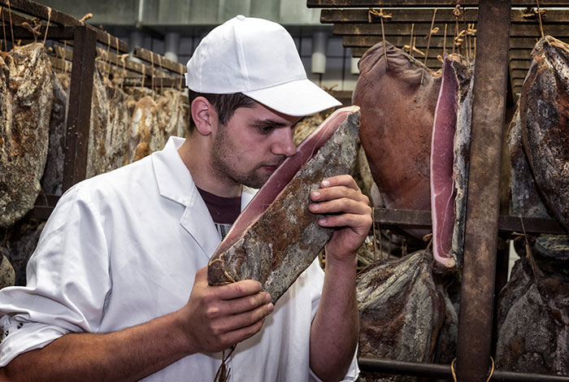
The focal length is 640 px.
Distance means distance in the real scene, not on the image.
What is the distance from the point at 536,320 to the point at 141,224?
1927mm

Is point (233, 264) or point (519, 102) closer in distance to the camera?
point (233, 264)

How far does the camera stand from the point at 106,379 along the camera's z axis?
1.83m

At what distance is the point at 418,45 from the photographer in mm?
3770

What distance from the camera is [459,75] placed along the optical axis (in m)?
2.79

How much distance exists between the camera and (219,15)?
884cm

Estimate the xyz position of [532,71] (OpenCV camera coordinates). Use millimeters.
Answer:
(1031, -498, 2664)

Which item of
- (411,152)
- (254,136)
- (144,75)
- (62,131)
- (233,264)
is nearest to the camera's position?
(233,264)

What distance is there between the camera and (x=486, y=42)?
257 centimetres

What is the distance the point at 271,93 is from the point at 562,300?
5.92 feet

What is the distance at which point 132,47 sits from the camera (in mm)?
9820

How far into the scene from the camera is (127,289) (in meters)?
2.02

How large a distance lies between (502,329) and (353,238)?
1402 millimetres

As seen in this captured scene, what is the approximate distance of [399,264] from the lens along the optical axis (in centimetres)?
320

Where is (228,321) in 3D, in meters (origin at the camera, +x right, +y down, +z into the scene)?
(-0.14, 0.34, 1.65)

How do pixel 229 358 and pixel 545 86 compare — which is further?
pixel 545 86

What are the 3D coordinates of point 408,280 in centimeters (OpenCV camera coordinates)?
(60, 43, 308)

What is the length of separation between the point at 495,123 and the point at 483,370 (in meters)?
0.98

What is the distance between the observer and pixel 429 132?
322 cm

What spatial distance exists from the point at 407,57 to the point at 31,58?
2119 millimetres

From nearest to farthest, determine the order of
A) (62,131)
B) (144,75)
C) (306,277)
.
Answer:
(306,277) → (62,131) → (144,75)

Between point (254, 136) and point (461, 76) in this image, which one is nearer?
point (254, 136)

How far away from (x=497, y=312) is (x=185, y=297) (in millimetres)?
1847
